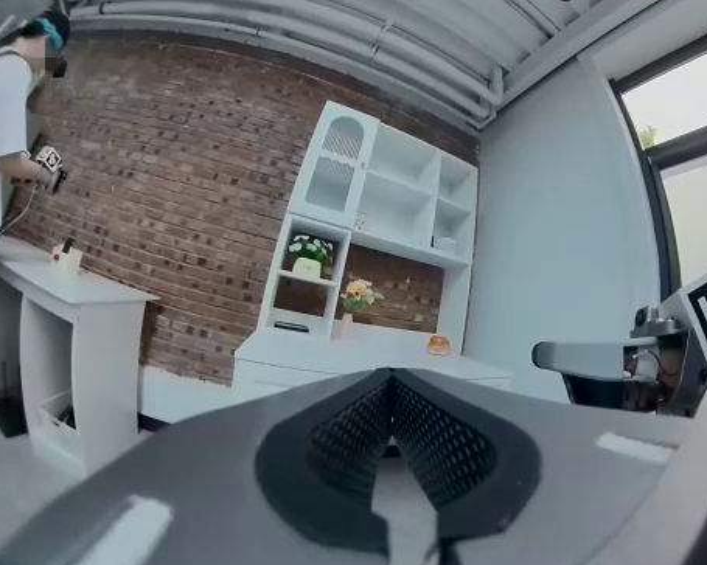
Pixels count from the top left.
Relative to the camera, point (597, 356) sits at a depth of 0.12 m.
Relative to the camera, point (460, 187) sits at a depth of 1.38 m.
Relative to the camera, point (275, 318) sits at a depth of 1.16 m.
